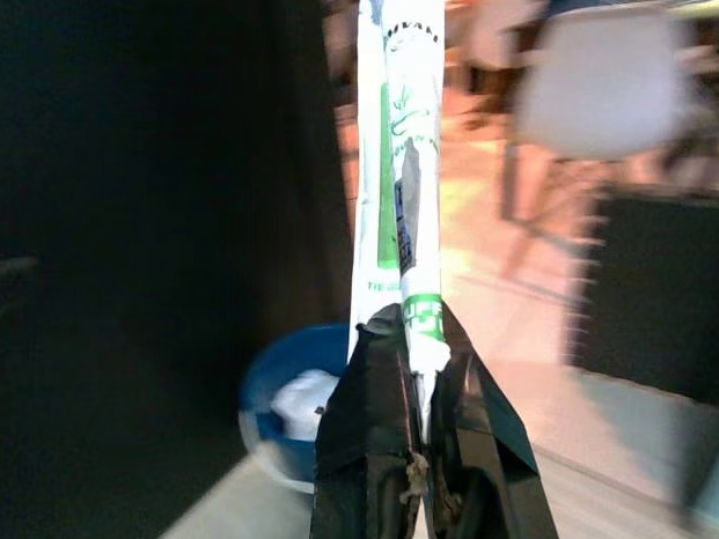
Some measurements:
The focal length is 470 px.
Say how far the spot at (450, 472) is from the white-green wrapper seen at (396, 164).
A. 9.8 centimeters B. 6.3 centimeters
B. 6.3 centimeters
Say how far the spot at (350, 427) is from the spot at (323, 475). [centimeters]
0.8 centimeters
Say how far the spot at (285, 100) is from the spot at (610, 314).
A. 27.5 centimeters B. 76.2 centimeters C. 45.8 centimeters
B. 76.2 centimeters
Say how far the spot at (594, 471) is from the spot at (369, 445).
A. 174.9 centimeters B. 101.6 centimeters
B. 101.6 centimeters
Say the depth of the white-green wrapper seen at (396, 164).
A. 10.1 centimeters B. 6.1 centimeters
A. 10.1 centimeters
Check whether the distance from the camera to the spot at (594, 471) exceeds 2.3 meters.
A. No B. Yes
A. No
